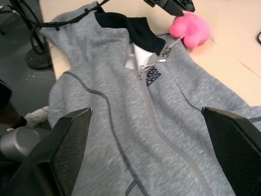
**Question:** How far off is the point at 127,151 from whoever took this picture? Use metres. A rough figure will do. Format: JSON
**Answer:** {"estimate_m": 0.22}

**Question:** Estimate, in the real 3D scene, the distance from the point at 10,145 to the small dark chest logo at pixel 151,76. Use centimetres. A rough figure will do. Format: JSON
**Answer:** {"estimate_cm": 34}

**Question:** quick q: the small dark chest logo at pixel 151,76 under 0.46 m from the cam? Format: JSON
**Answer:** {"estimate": true}

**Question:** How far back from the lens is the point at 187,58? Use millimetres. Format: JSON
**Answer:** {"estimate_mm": 324}

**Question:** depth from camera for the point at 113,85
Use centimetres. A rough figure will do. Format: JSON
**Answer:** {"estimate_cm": 28}

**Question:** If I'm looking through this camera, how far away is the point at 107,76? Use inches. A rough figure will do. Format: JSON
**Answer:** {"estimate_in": 11}

